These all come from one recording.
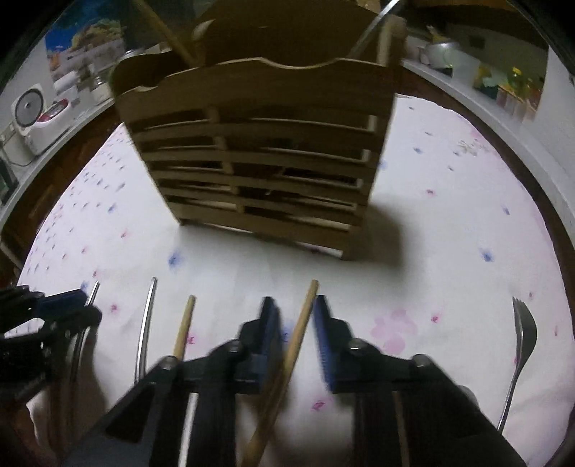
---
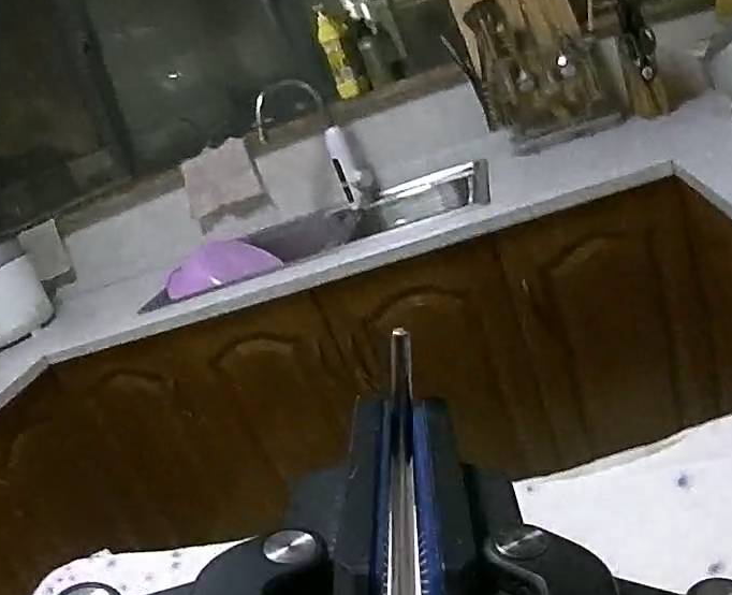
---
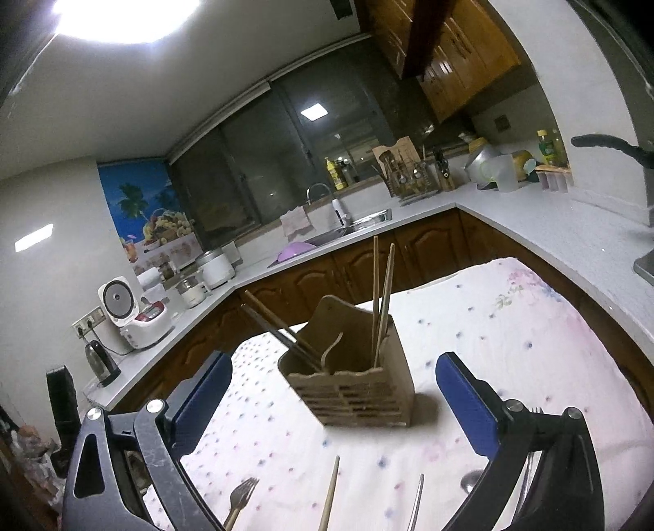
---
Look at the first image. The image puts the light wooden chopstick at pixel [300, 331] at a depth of 11.7 cm.
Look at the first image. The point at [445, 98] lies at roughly 43.0 cm from the camera.
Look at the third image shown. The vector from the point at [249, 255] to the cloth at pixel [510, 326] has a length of 205.0 cm.
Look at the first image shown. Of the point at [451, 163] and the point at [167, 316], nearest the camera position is the point at [167, 316].
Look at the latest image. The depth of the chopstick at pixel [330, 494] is 22.7 cm.
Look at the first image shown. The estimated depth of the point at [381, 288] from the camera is 12.9 cm.
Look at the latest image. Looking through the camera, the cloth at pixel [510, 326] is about 33.7 cm away.
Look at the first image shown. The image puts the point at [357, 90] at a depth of 6.0 cm.
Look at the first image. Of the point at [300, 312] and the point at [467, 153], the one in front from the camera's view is the point at [300, 312].
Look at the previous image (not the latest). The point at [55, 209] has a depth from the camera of 209.5 cm.
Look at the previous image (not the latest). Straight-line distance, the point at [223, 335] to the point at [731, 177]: 98.9 cm.
